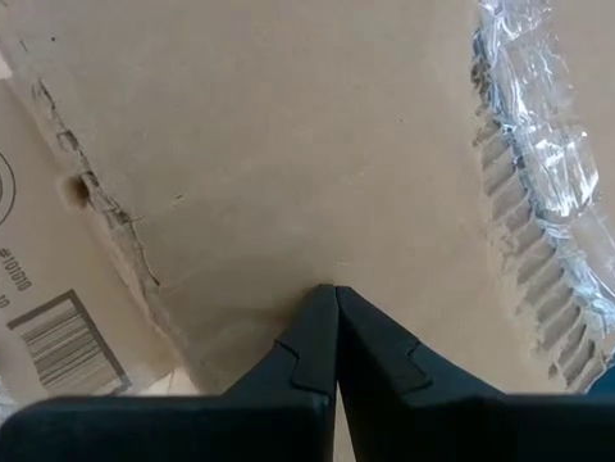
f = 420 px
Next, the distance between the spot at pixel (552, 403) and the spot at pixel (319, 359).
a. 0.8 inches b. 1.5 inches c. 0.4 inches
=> b
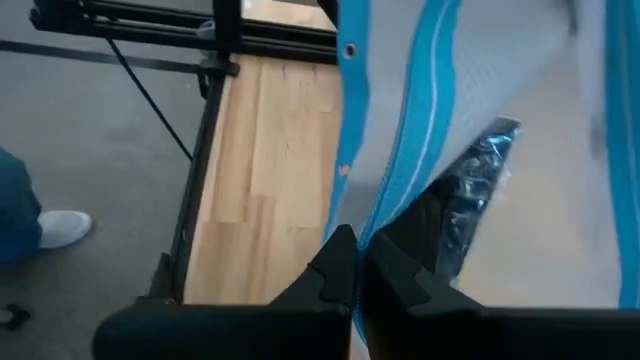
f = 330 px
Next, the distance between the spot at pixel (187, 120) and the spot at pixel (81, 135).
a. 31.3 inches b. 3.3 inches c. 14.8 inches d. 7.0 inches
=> c
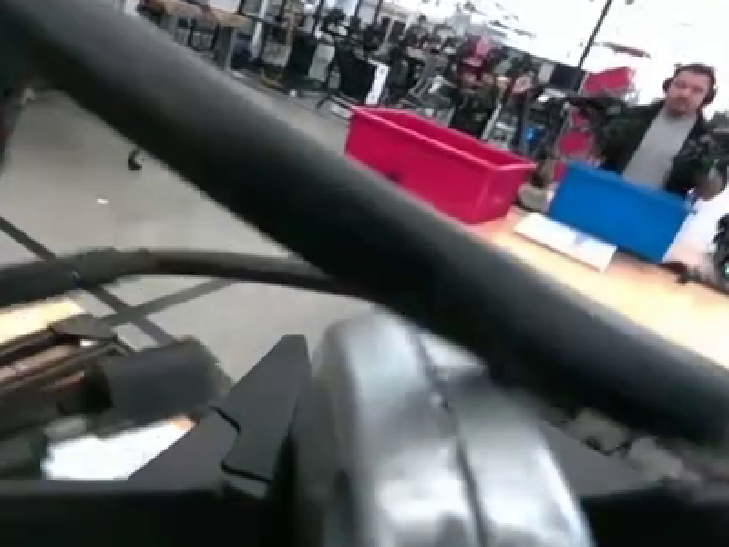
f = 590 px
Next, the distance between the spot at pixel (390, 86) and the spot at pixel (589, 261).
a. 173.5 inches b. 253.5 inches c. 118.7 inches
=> a
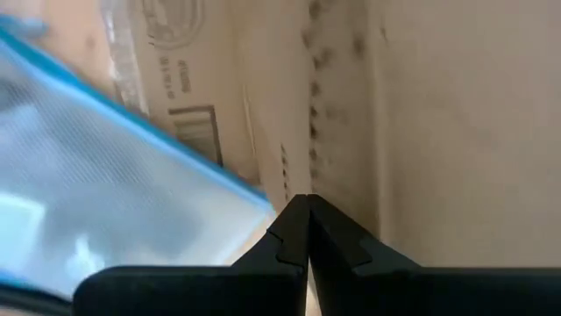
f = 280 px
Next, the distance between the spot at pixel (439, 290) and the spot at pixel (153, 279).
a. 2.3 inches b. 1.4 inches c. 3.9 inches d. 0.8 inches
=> b
